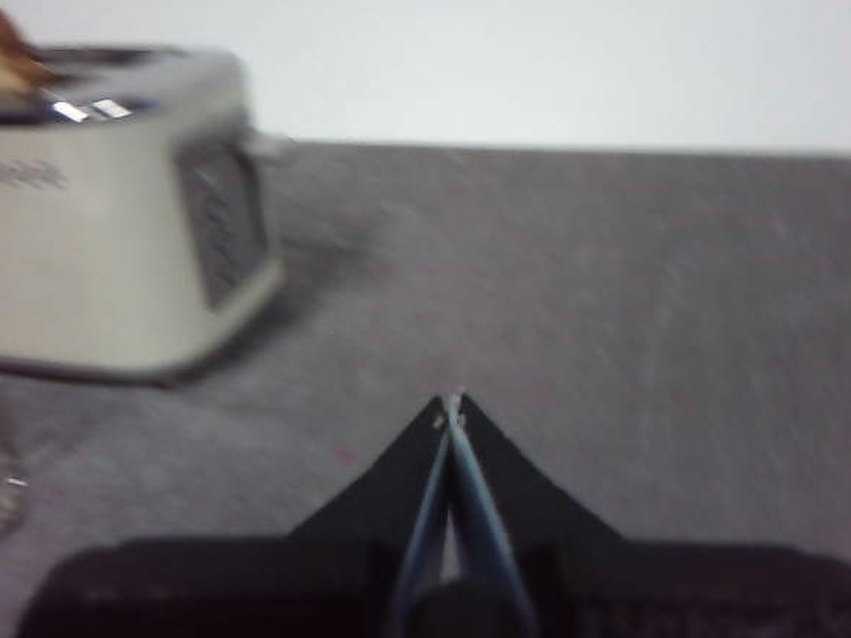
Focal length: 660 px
What's the distance from my viewpoint to the toaster?
=> 0.351 meters
how far left or right do the fingers have to go to be in line with the toaster
=> 0.173 meters to the left
